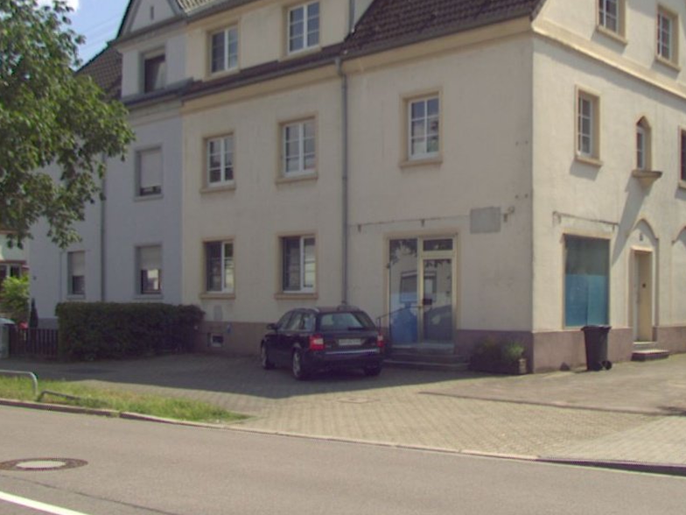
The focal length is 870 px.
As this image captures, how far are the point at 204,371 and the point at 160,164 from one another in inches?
350

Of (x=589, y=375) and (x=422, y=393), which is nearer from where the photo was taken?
(x=422, y=393)

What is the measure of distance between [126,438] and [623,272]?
1418 centimetres

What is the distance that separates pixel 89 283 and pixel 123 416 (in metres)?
17.6

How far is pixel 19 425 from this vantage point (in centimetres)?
1184

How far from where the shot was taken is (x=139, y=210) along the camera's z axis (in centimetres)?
2759

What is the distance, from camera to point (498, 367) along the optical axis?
17.8 meters

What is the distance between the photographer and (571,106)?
19324mm

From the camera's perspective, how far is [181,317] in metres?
24.8

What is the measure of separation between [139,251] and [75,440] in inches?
708

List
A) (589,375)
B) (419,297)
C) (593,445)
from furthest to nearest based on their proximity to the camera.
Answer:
(419,297) > (589,375) > (593,445)

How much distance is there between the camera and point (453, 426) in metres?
11.6

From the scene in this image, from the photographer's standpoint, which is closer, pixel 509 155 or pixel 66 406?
pixel 66 406

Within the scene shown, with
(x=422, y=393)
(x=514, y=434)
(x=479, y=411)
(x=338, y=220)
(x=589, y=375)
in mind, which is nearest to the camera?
(x=514, y=434)

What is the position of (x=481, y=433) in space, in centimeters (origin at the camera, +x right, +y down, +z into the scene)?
(173, 214, 1080)

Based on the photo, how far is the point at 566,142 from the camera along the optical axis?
19140 mm

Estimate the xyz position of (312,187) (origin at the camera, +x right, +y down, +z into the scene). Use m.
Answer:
(-0.77, -1.71, 22.44)

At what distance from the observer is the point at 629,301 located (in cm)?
2140

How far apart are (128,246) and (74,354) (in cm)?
583

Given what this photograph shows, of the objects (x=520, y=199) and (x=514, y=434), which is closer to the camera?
(x=514, y=434)

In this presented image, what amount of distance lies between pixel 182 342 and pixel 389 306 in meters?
7.56

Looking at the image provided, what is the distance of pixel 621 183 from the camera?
21141mm

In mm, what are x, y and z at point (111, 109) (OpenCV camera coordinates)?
(-4732, -2928, 18019)
